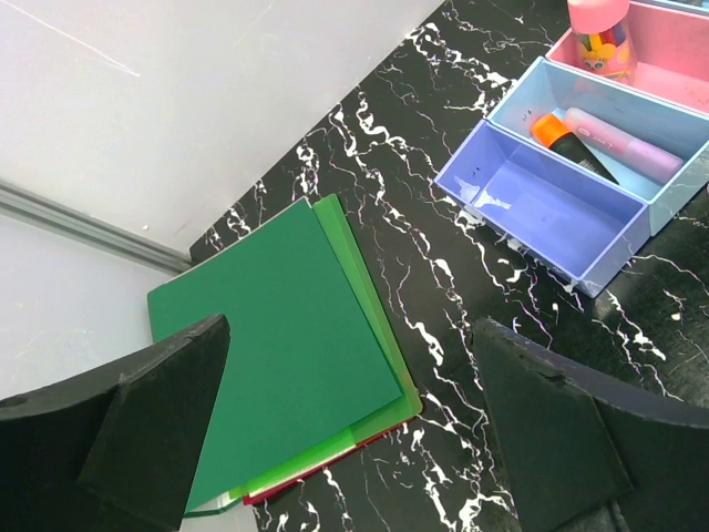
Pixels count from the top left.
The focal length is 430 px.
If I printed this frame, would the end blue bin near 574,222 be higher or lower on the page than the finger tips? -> higher
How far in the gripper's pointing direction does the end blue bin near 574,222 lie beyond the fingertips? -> 21.6cm
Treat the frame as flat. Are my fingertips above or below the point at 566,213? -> below
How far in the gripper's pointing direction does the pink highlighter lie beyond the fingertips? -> 23.7cm
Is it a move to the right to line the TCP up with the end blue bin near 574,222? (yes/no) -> yes
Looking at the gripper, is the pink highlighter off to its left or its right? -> right
